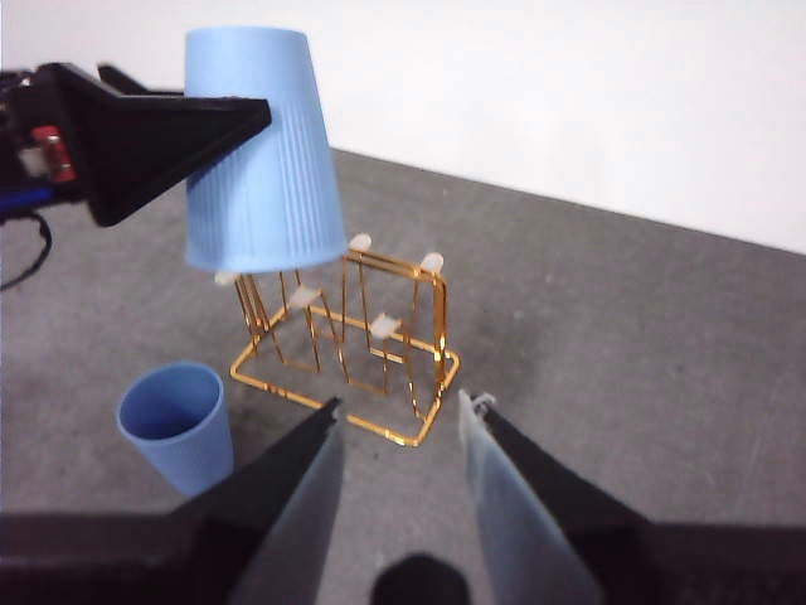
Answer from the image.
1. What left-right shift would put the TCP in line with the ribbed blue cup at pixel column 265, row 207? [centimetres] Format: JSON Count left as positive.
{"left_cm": 7}
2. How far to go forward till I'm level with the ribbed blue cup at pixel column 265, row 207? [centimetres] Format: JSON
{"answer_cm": 17}
